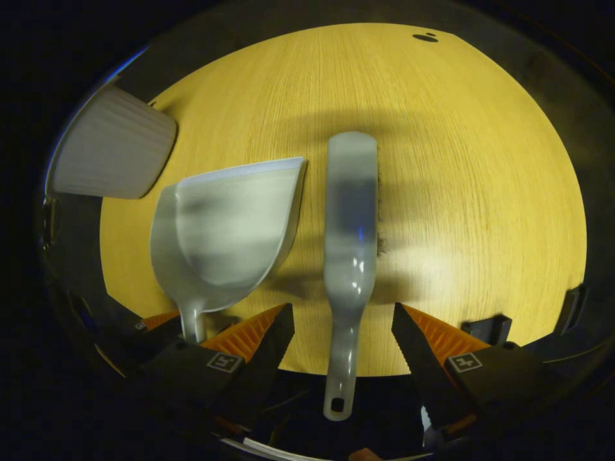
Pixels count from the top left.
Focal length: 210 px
What depth does the camera see the spot at [349, 355] at?
=> around 13 cm
How far is the spot at [429, 175] from me, looking through this camera?
=> around 15 cm
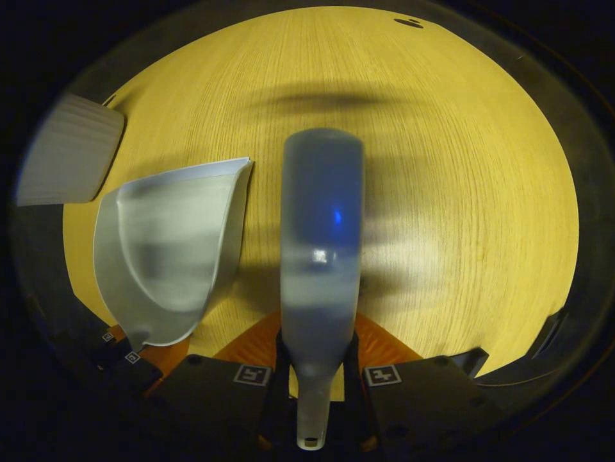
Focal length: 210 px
What depth does the camera see the spot at [293, 239] at?
=> around 8 cm
How far is the spot at [422, 206] from me, looking through this camera?
=> around 12 cm
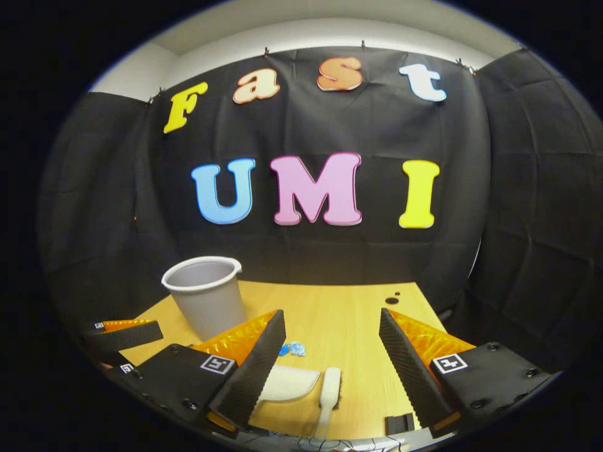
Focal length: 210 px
What depth does the camera see the spot at [395, 113] at?
=> around 64 cm
How far is the spot at [433, 361] from me, looking through this camera?
=> around 6 cm
